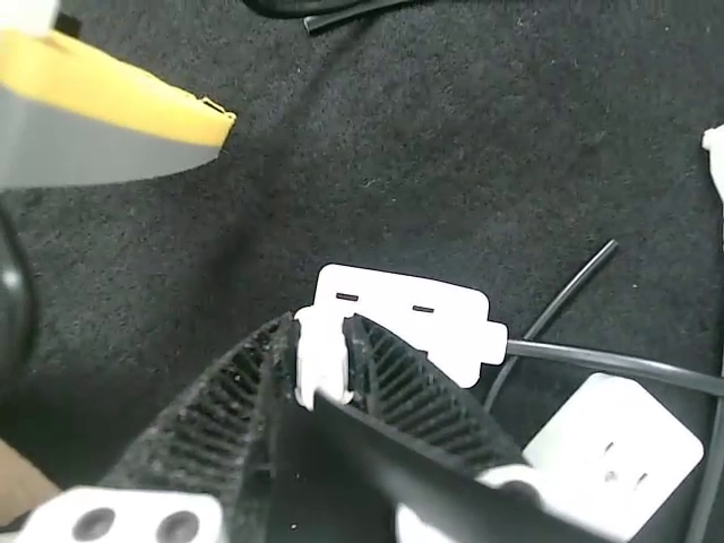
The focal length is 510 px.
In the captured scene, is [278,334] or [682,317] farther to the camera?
[682,317]

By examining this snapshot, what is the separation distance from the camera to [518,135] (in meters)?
0.167

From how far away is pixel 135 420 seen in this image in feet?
0.526

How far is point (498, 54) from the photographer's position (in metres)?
0.172

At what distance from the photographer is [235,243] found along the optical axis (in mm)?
167

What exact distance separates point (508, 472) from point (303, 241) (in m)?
0.103

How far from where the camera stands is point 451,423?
0.094 metres

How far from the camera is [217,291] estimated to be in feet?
0.542

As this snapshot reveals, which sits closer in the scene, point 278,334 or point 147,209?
point 278,334

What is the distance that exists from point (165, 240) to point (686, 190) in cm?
16.7

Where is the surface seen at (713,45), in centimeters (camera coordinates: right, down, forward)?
(11.8, -7.2, 16.8)

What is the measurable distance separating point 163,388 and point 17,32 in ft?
0.369

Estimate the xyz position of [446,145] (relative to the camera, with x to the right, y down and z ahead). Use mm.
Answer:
(30, -39, 168)

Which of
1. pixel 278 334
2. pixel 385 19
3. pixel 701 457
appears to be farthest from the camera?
pixel 385 19

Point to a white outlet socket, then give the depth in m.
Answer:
[410,320], 0.137 m

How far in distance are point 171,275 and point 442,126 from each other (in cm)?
10.1

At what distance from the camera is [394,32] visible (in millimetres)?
175

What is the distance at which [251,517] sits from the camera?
0.082 metres
